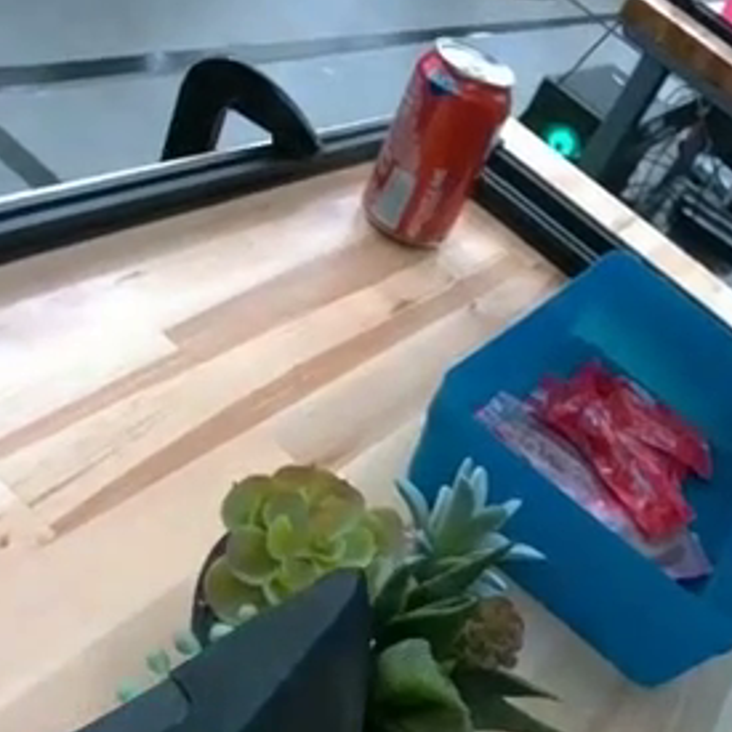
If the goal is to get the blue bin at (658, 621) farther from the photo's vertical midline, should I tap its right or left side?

left

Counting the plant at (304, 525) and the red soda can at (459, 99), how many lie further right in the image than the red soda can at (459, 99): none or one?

none

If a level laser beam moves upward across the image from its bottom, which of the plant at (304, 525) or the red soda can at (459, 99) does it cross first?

the plant

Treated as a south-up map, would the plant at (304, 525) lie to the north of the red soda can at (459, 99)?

yes

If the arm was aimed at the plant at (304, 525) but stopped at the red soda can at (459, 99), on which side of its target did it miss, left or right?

right

